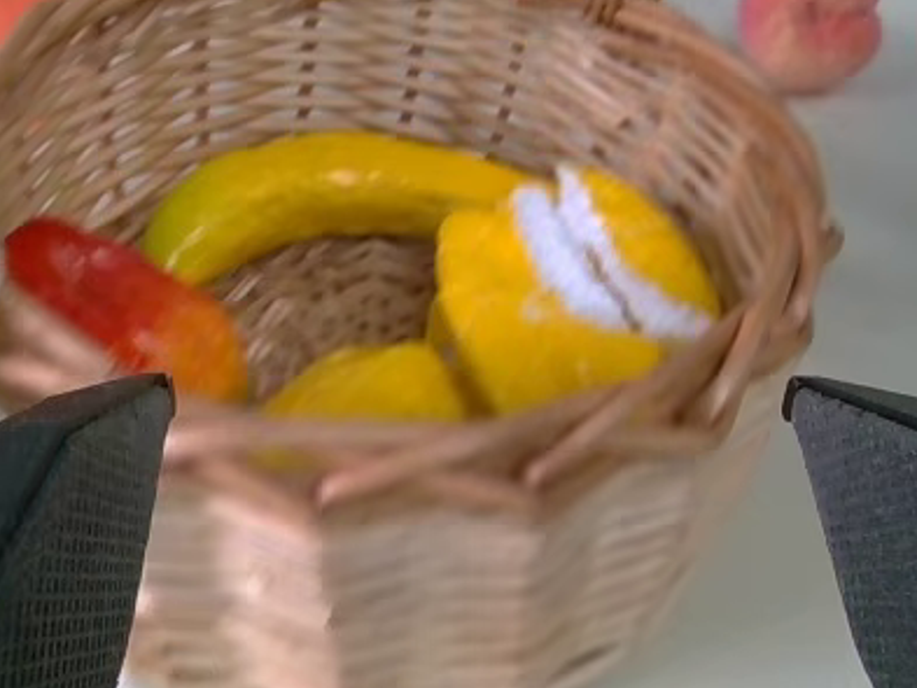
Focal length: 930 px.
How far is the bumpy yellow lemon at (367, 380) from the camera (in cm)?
22.7
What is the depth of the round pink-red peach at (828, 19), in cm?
37.3
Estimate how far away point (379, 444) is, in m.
0.136
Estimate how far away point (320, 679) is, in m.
0.180
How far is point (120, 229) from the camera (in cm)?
27.6
